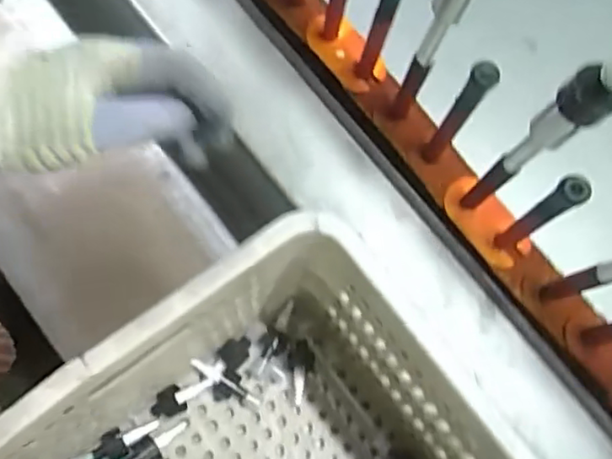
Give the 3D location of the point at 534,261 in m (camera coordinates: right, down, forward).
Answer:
(0.199, 0.028, 0.525)

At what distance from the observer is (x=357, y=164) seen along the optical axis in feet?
1.827

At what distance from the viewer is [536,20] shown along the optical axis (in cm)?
107.0

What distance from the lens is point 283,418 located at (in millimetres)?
662

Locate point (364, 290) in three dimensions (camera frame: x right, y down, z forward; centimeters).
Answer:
(4.5, 4.7, 46.9)

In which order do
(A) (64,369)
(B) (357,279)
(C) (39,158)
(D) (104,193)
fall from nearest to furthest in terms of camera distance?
(C) (39,158) < (A) (64,369) < (B) (357,279) < (D) (104,193)

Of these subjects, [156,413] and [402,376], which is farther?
[156,413]

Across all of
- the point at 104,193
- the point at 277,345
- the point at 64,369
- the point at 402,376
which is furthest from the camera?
the point at 104,193

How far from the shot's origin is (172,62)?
1.115 ft

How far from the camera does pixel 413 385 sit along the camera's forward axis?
49.5cm

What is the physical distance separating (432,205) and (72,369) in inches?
12.90

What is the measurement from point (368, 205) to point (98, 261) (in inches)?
13.95

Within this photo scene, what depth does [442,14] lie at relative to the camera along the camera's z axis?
39.9 cm

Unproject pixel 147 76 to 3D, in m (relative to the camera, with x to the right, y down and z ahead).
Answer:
(-0.089, -0.086, 0.338)

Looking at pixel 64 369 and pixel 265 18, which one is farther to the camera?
pixel 265 18

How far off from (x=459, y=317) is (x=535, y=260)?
83mm

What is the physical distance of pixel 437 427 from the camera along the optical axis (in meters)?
0.501

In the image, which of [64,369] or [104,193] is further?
[104,193]

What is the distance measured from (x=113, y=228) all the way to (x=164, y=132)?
41.1cm

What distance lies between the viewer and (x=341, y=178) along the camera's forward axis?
55.8 centimetres

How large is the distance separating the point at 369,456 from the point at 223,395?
0.559ft

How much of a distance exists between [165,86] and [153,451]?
417 millimetres

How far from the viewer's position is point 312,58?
1.854ft
